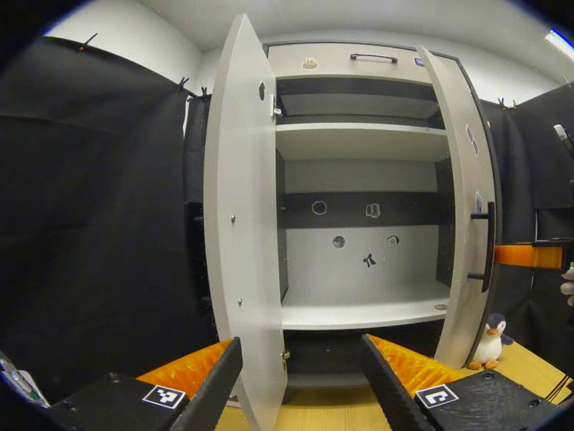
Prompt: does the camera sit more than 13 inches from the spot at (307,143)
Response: yes

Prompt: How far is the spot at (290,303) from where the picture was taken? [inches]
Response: 21.2 inches

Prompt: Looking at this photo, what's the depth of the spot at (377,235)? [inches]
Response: 25.4 inches

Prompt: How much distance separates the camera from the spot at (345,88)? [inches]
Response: 18.7 inches

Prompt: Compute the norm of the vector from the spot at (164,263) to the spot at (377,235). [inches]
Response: 31.9 inches

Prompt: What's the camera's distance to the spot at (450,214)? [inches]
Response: 21.6 inches

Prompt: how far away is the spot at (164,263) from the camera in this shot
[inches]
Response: 33.9 inches

